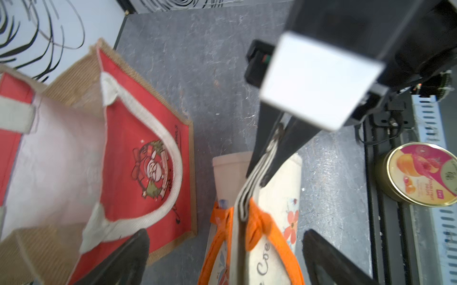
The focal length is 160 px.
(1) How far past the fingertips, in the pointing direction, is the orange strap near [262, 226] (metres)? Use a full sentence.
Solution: The gripper's remaining advance to be level with the orange strap near [262, 226] is 0.018m.
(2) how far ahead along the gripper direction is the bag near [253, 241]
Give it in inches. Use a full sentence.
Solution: Depth-wise, along the approach, the bag near [253, 241] lies in front of the fingers by 0.5in.
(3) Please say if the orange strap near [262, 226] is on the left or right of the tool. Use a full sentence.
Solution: In the photo, the orange strap near [262, 226] is found to the right of the gripper.
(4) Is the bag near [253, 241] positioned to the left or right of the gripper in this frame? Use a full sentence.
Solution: In this image, the bag near [253, 241] sits on the gripper's right.
